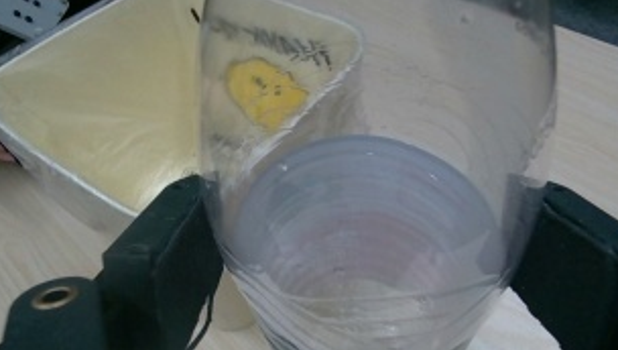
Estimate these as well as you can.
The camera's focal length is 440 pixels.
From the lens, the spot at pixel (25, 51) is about 243mm away.
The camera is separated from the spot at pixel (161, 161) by 350mm.
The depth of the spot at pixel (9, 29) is 293mm.
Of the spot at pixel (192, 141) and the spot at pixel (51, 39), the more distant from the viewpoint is the spot at pixel (192, 141).
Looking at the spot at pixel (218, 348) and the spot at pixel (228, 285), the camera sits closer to the spot at pixel (228, 285).
